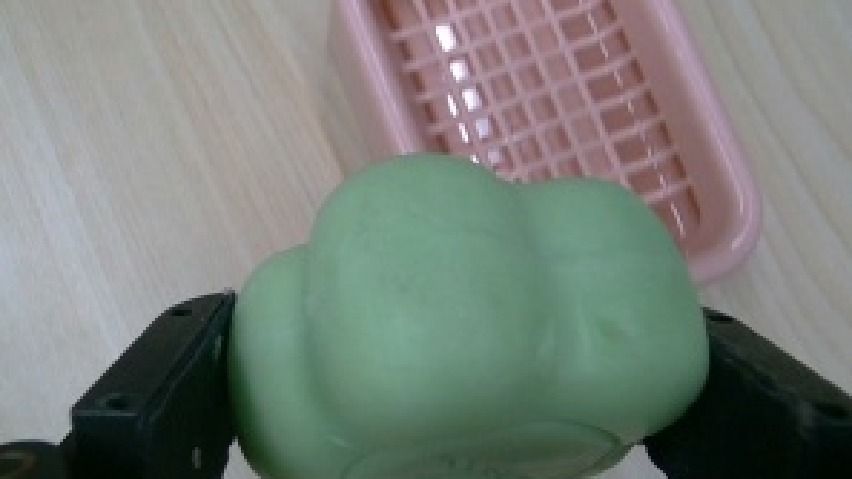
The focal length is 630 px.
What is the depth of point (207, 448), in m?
0.082
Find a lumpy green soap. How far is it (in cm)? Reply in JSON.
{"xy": [469, 328], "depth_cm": 6.6}
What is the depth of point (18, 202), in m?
0.182
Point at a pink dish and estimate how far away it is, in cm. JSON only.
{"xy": [552, 73], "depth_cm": 18.7}
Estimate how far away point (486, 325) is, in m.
0.066
